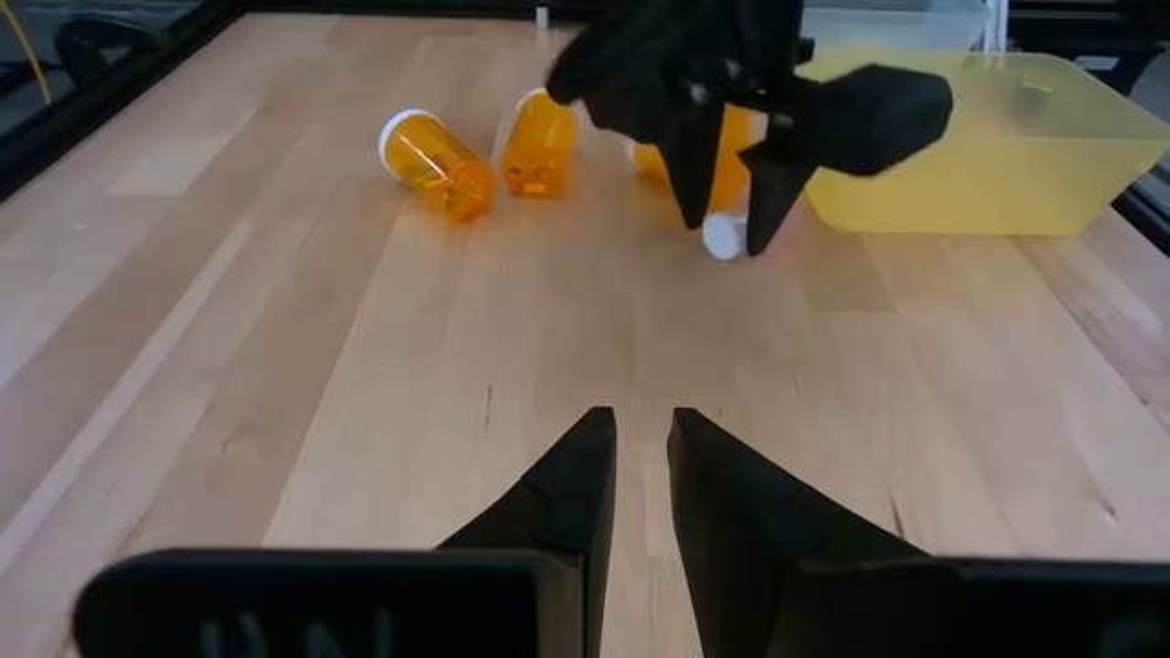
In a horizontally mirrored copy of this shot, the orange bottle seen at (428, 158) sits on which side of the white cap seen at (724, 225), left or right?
right
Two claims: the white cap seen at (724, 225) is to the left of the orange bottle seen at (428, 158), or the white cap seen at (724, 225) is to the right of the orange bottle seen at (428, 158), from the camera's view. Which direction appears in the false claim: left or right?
left
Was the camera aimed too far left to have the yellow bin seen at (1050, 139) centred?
yes
